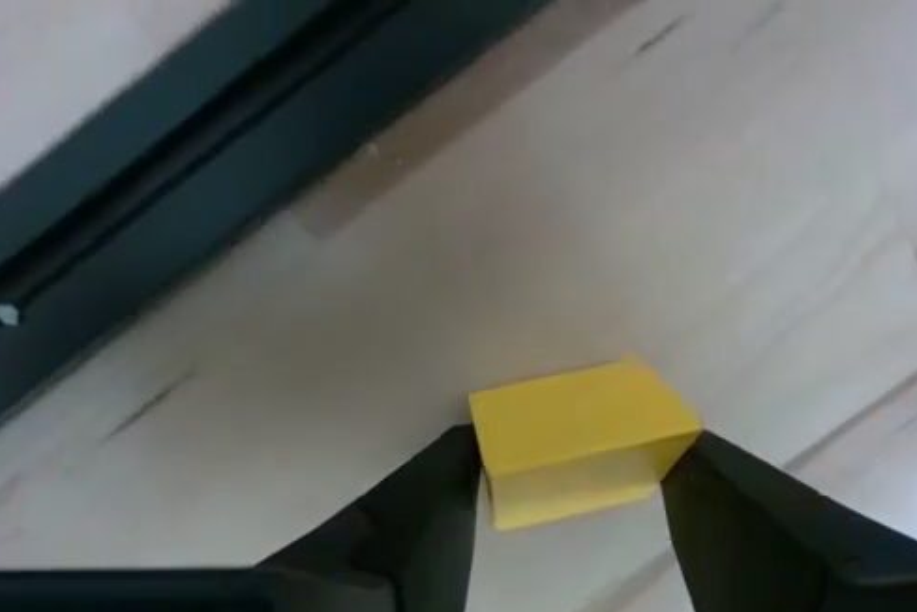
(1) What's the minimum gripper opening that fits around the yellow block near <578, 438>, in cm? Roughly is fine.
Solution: My estimate is 2 centimeters.
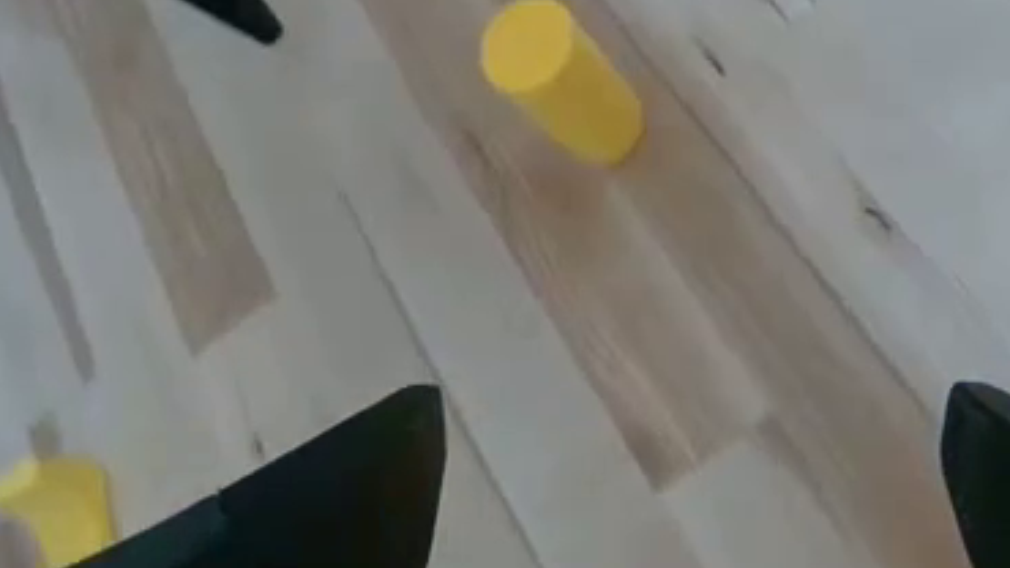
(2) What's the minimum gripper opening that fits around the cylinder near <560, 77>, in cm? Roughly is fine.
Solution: My estimate is 3 centimeters.
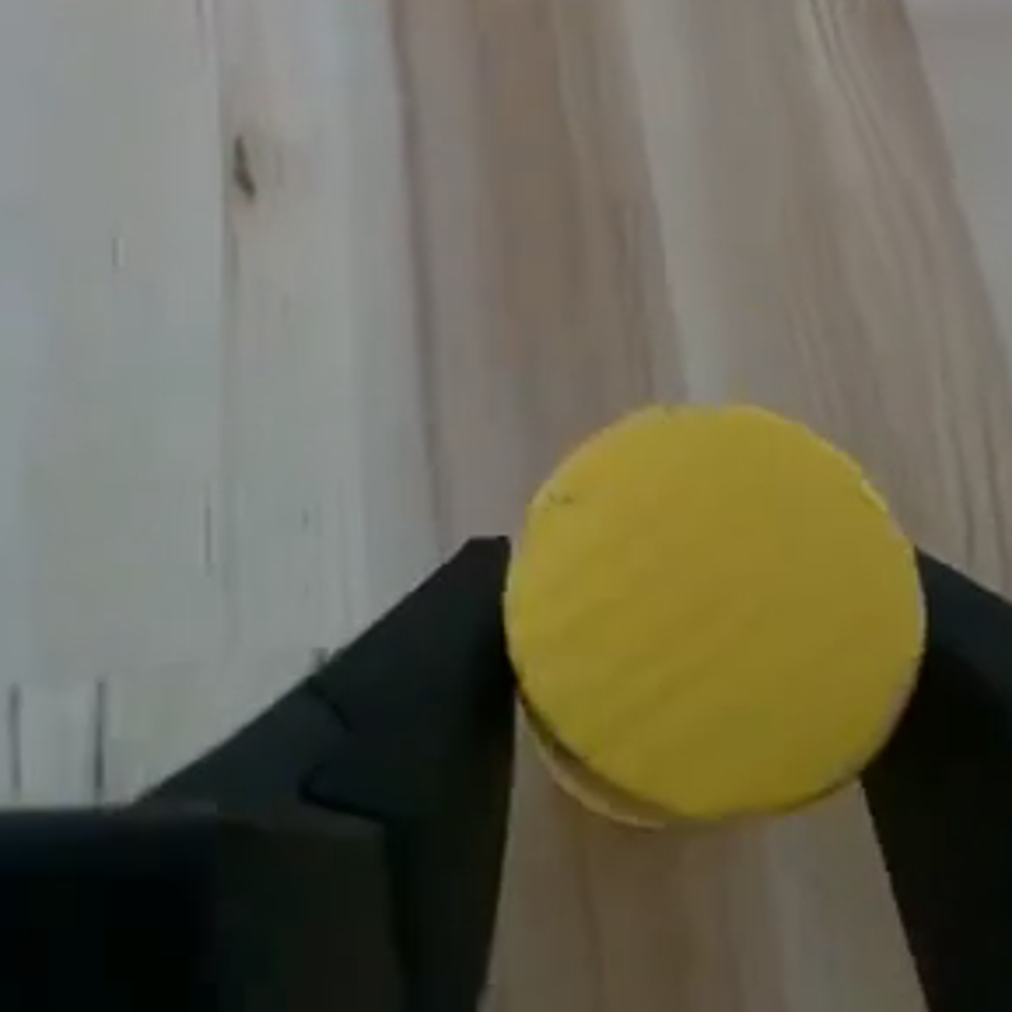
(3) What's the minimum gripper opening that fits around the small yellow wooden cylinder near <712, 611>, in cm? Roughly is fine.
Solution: My estimate is 3 centimeters.
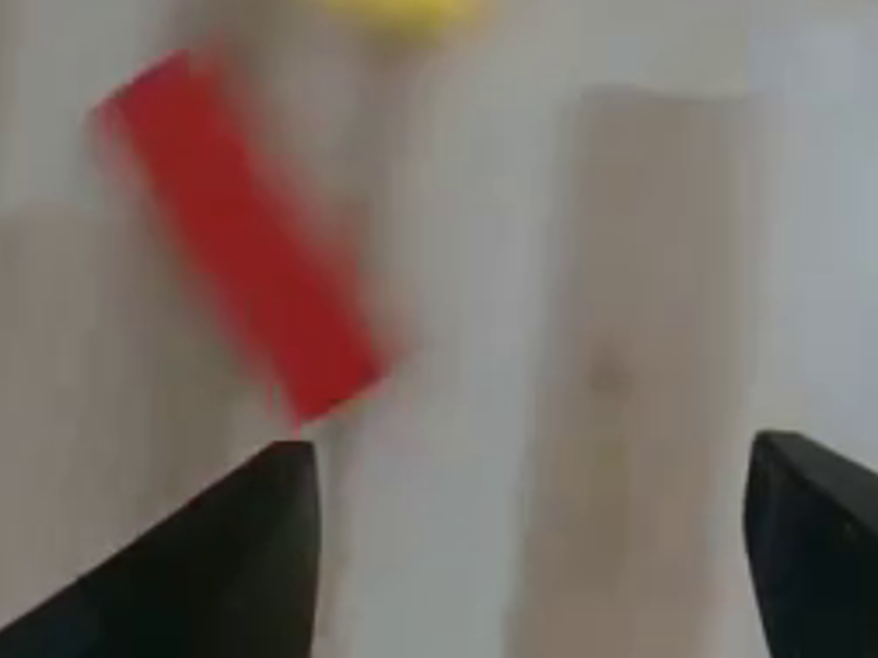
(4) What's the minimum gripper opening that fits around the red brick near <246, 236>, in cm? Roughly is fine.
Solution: My estimate is 3 centimeters.
